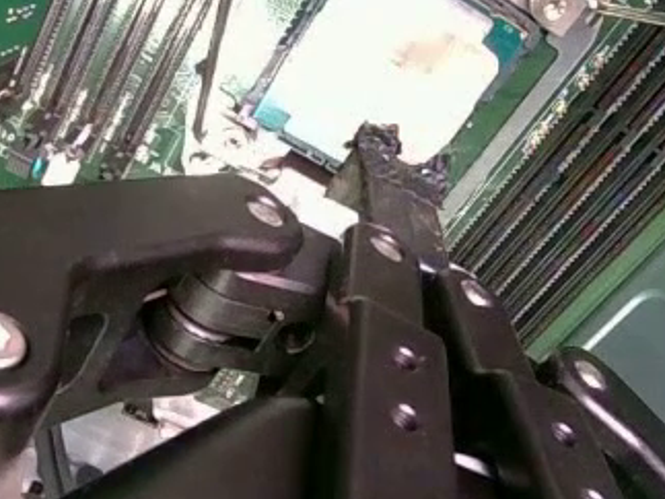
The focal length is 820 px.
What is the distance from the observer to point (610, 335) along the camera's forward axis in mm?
229

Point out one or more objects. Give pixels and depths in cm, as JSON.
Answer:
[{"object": "cpu", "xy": [379, 69], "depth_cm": 19.2}]

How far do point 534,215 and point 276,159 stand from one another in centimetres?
6.9

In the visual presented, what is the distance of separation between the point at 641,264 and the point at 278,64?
0.369 feet

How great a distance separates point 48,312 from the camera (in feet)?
0.252

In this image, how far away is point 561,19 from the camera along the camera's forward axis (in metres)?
0.186

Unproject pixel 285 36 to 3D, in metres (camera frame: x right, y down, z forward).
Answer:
(-0.011, -0.051, 0.195)

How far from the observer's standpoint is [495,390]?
3.97 inches

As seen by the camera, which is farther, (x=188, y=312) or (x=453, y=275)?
(x=453, y=275)

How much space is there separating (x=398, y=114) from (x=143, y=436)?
165mm

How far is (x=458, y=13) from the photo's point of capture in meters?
0.186

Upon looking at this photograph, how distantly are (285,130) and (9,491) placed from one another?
0.468 feet

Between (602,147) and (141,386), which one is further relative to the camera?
(602,147)

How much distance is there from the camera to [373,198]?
143mm

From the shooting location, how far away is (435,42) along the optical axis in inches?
7.42

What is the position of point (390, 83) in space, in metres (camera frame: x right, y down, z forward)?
(0.014, -0.039, 0.194)

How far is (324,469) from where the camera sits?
76mm

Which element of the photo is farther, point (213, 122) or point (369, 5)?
point (213, 122)
